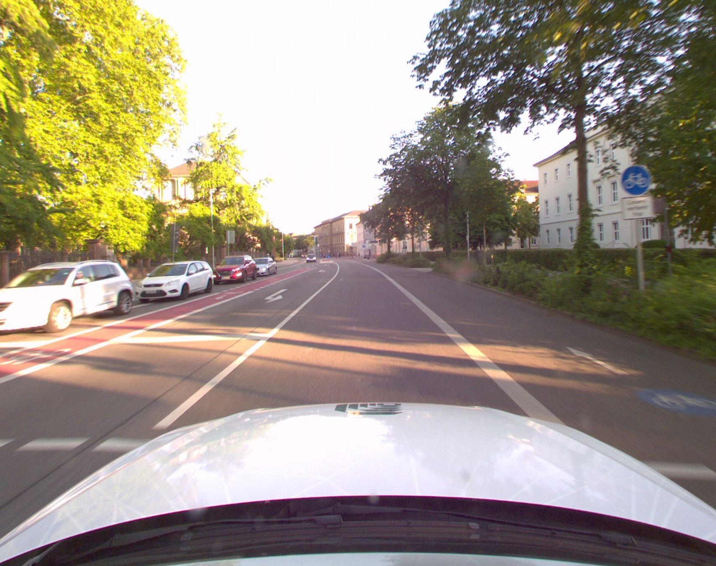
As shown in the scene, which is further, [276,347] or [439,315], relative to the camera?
[439,315]

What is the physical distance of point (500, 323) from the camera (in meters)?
8.75

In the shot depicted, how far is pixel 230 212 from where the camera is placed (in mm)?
62237

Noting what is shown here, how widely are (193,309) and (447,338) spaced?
8443 mm

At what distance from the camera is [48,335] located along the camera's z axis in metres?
9.25

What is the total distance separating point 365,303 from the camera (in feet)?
39.8

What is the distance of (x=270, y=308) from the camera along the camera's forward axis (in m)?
11.9

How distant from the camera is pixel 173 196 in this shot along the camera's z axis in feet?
193

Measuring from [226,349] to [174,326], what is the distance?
11.7 ft

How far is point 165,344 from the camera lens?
24.3ft

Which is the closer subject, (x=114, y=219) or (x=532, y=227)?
(x=114, y=219)

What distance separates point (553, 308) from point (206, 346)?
827 centimetres

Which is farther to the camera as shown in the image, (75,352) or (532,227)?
(532,227)

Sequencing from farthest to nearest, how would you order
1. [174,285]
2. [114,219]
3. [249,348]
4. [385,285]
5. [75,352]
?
[114,219] → [385,285] → [174,285] → [75,352] → [249,348]

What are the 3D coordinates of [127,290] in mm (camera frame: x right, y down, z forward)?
(-7053, 186, 12579)

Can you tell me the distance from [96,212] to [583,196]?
28.0m

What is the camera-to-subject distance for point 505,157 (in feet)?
79.2

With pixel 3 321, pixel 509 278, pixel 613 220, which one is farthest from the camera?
pixel 613 220

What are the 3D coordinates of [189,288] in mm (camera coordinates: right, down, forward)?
(-6722, 194, 16360)

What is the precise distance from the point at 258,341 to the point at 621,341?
246 inches

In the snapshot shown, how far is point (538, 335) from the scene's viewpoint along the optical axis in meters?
7.48

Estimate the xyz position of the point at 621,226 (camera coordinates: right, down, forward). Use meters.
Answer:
(26.17, -5.63, 39.60)

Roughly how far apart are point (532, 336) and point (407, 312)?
345 cm
